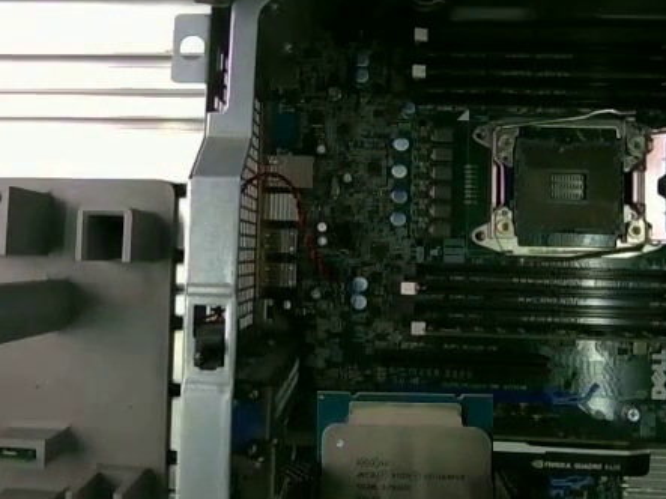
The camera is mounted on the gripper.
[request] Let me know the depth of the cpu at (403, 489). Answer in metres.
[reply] Approx. 0.140 m
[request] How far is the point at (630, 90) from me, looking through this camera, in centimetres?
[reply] Approx. 31.7 cm
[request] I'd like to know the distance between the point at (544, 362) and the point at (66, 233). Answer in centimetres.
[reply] Approx. 28.2 cm
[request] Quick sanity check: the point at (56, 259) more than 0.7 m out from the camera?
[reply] No
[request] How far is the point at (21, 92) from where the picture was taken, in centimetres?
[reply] Approx. 36.0 cm
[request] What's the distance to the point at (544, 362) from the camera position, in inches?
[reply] Approx. 12.7 in
